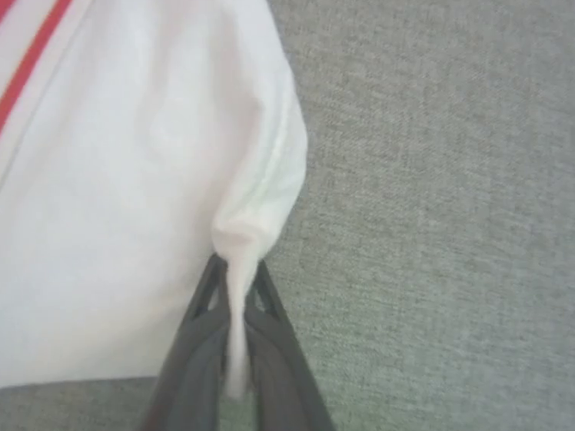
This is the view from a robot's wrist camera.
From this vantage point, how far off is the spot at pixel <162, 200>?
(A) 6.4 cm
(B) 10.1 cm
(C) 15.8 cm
B
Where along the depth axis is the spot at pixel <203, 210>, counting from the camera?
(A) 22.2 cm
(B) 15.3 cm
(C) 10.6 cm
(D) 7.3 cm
C
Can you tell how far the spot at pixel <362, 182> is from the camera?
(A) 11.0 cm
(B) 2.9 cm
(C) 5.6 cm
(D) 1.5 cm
A
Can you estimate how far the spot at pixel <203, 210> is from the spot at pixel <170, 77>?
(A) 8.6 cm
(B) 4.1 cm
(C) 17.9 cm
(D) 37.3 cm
B
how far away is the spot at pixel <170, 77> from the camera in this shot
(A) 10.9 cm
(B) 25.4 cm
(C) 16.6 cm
A
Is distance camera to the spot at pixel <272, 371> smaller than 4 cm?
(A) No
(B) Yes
A
